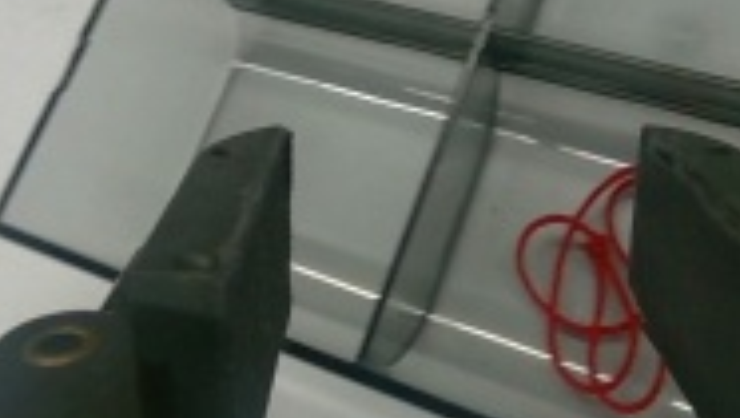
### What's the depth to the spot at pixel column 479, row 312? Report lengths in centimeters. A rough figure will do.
16 cm

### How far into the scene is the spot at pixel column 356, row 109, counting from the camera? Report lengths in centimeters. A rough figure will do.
17 cm

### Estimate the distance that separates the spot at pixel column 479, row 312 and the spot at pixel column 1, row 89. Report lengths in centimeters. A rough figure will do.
13 cm

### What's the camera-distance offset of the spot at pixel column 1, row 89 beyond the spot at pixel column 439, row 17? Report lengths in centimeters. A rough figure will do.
4 cm

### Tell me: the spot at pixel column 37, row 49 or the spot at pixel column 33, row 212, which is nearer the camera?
the spot at pixel column 33, row 212

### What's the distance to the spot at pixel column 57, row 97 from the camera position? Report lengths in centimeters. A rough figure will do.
14 cm

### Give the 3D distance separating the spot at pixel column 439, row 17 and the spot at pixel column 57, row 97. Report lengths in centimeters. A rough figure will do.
7 cm

